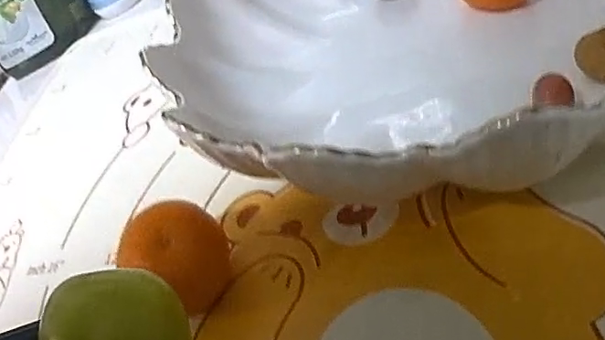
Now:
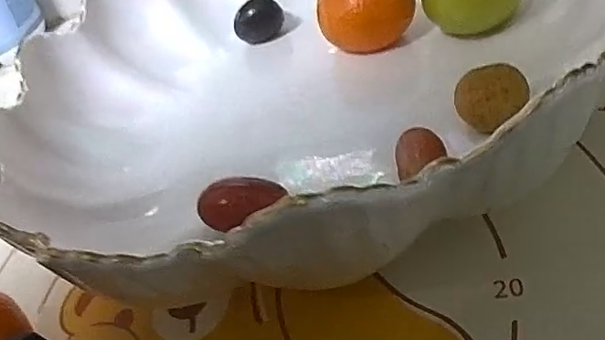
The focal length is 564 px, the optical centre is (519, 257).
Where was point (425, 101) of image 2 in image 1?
[550, 54]
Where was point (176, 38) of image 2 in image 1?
out of view
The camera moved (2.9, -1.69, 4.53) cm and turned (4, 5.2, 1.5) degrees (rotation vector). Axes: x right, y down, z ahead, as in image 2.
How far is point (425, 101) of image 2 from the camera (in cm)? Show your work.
Match in image 1: (550, 54)
Lens distortion: too large to triangulate
Depth ≈ 22.0 cm
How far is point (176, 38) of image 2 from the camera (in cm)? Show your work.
Match in image 1: out of view, so can't triangulate
Depth ≈ 24.7 cm
